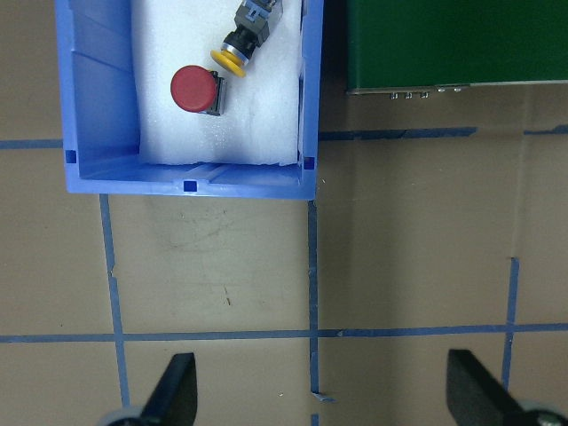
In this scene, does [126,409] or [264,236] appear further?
[126,409]

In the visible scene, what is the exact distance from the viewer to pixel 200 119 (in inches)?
16.59

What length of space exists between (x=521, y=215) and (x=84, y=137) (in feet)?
1.516

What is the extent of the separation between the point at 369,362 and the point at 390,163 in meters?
0.247

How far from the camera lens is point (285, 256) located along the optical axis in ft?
1.593

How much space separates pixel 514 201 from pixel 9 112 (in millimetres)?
577

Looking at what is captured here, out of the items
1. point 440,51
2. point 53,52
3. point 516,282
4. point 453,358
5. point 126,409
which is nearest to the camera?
point 453,358

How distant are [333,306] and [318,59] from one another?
0.297 metres

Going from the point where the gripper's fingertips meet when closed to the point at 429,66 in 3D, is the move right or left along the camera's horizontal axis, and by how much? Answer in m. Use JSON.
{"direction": "right", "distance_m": 0.117}

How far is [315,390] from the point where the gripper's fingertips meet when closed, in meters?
0.397

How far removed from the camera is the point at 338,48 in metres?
0.439

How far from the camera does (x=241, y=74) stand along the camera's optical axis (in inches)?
15.21

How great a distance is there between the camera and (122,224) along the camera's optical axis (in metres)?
0.479

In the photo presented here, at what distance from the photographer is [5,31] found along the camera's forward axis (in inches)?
17.22

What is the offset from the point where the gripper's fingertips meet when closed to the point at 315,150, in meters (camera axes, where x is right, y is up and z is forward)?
(0.010, 0.108, 0.163)

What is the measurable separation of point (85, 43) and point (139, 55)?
8.5 centimetres

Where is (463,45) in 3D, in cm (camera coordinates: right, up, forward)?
(16.0, 15.2, 37.0)

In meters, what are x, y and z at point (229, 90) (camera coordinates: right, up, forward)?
(-0.058, 0.126, 0.417)

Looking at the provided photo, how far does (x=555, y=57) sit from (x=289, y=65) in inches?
9.65

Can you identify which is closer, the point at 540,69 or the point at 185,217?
the point at 540,69

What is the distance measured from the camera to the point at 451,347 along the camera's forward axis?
50.8 centimetres

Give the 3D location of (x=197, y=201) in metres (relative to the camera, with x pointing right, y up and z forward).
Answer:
(-0.102, 0.016, 0.473)

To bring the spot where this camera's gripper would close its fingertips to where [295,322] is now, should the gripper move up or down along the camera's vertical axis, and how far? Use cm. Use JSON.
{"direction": "down", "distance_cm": 7.4}

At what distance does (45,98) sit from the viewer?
1.479 feet

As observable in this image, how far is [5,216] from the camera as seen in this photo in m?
0.477

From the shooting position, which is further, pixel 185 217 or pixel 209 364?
pixel 209 364

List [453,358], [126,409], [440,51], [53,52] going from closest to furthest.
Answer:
[453,358]
[440,51]
[53,52]
[126,409]
